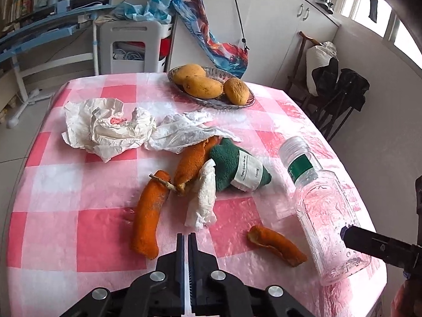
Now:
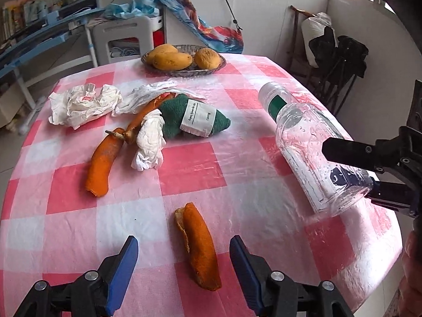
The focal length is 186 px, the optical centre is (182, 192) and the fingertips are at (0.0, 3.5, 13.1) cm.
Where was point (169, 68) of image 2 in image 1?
[201, 96]
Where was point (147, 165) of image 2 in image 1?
[202, 225]
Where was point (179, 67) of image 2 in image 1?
[211, 96]
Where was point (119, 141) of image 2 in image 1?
[167, 191]
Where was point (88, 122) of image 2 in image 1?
[119, 154]
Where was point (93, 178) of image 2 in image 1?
[145, 237]
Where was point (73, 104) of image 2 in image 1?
[100, 126]
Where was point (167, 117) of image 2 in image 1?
[218, 168]
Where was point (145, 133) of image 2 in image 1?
[206, 192]
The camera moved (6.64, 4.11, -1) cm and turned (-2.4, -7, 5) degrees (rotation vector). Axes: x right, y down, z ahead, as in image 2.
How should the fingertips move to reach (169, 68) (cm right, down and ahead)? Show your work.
In image 1: (201, 96)
Lens distortion: too large to triangulate
Depth ≈ 24.9 cm
Right of the camera ≈ -2.1 cm
Down from the camera ≈ -19.7 cm
From the fingertips = (right, down, depth) - fingertips = (-2.1, -19.7, 24.9) - (0.0, 3.5, 13.1) = (-2.1, -23.2, 11.8) cm
Would closing now pinch that exact spot? no
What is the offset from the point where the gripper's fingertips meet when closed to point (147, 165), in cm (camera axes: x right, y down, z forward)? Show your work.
In image 1: (202, 225)
Lens distortion: small
With the camera's turn undone = (202, 225) rotated by (2.4, 7, -5) degrees = (228, 215)
Shift in x = 228 - 147 = 81 px
Pixels from centre = 228 - 182 = 46 px
Depth = (focal length × move right - pixels from centre × move ahead) / shift = (186 × 6.64 - 46 × (-1)) / 81 = (1235.04 - (-46)) / 81 = 1281.04 / 81 = 15.8 cm
Right of the camera = (x - centre x) × depth / focal length = (147 - 182) × 15.8 / 186 = -3.0 cm
Down from the camera = (y - centre y) × depth / focal length = (165 - 192) × 15.8 / 186 = -2.3 cm
From the fingertips = (right, down, depth) - fingertips = (-3.0, -2.3, 15.8) - (0.0, 3.5, 13.1) = (-3.0, -5.8, 2.7) cm
Would closing now pinch that exact spot? no
